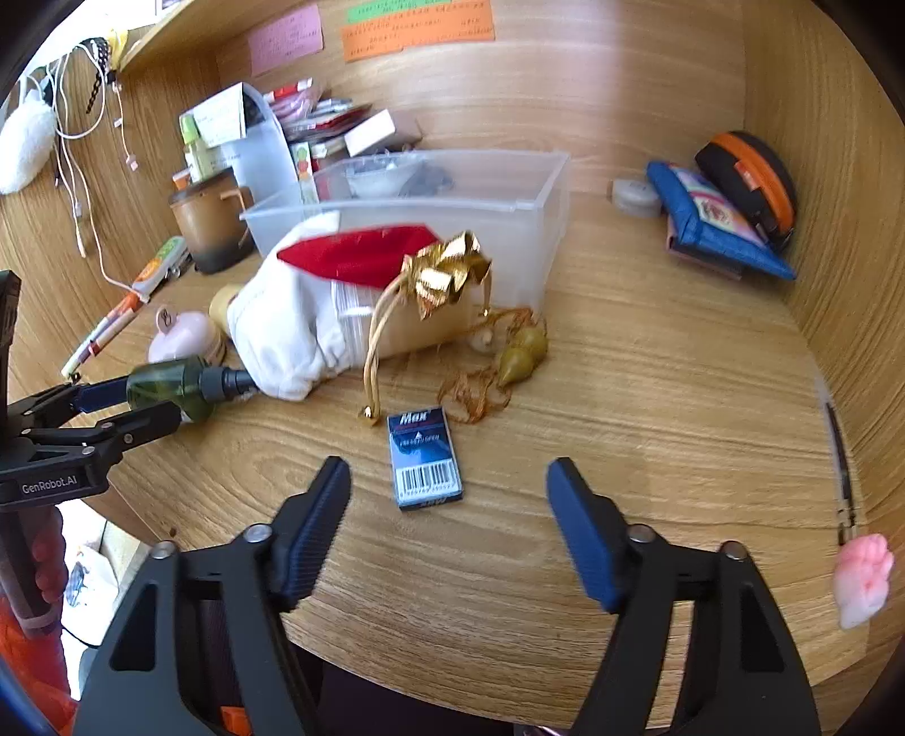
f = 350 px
Prompt: Does the width of the small blue Max staple box at (425, 459) exceed 5.7 centimeters?
Response: No.

Prompt: I'm wondering how far the gold ribbon at (447, 272) is from the small blue Max staple box at (425, 459). A rough figure will do. Answer in a sentence.
Response: Between the small blue Max staple box at (425, 459) and the gold ribbon at (447, 272), the distance is 8 centimeters.

Prompt: Which is nearest the camera out of the blue pouch at (719, 227) and the small blue Max staple box at (425, 459)? Answer in a sentence.
Response: Measured from the camera, the closer of the blue pouch at (719, 227) and the small blue Max staple box at (425, 459) is the small blue Max staple box.

Prompt: Estimate the distance between the camera and the gold ribbon at (447, 272). A rough figure will do. Answer in a sentence.
Response: The distance from the camera to the gold ribbon at (447, 272) comes out to 14 centimeters.

